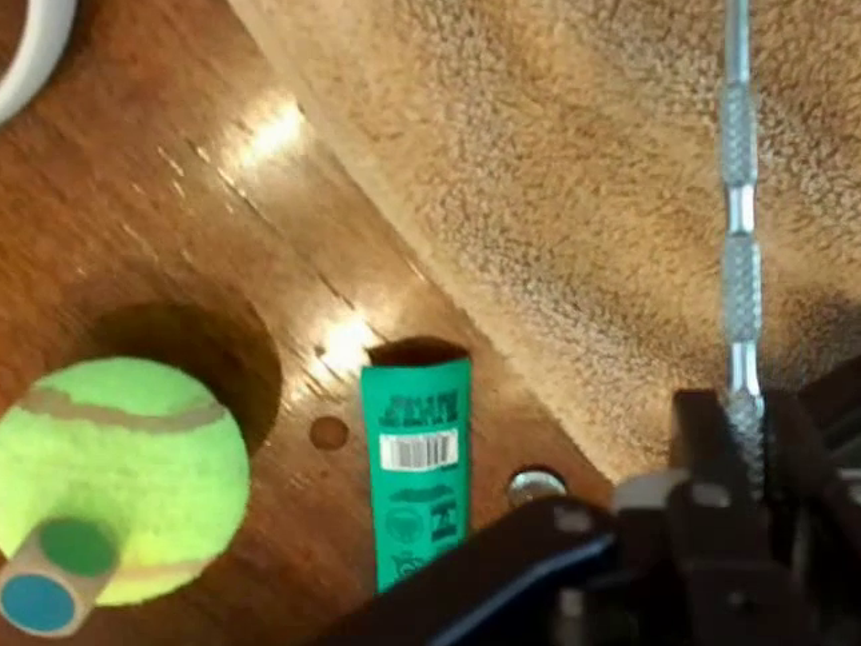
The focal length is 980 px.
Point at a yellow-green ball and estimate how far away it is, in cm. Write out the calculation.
Position in the image: (112, 449)
Edge pixels: (2, 418), (233, 535)
Size in pixels = √((233 - 2)² + (535 - 418)²) = 259 px
True size ≈ 6.2 cm
Distance = focal length × true size / size in pixels = 980 × 6.2 / 259 = 23.5 cm
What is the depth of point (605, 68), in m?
0.244
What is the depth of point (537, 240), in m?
0.264
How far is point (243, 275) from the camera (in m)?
0.271
